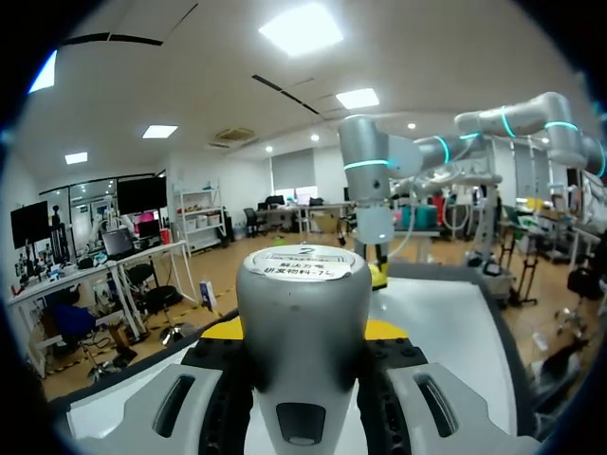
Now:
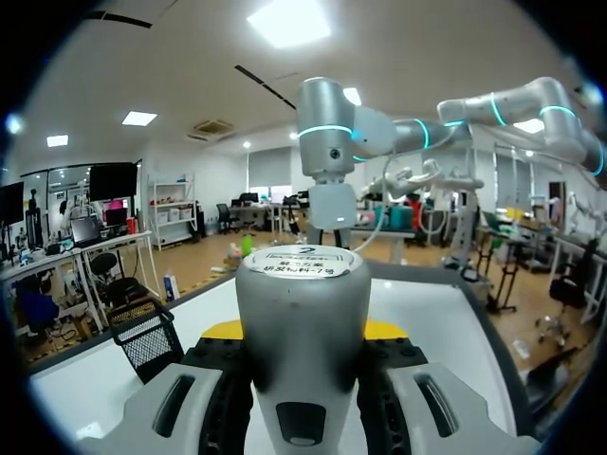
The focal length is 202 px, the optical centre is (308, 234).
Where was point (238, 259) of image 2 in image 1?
hidden
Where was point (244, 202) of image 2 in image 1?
[270, 205]
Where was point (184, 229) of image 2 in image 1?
[213, 235]
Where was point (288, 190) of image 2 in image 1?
[314, 190]
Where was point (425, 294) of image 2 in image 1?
[448, 291]
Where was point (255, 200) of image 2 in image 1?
[281, 202]
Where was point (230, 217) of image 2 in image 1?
[258, 221]
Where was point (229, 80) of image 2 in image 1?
[247, 89]
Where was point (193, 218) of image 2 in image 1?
[221, 224]
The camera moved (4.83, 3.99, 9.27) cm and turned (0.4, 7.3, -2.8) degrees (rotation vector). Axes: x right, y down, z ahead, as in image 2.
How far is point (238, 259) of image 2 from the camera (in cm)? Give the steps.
In image 1: hidden, so can't triangulate
Estimated depth: about 255.9 cm
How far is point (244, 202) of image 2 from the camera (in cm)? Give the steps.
In image 1: (270, 205)
Lens distortion: small
Without the rotation = (270, 205) rotated by (-0.4, -7.3, 2.8) degrees = (244, 203)
Disparity in y = 203 - 202 = 1 px, too small to triangulate
Estimated depth: about 560.9 cm
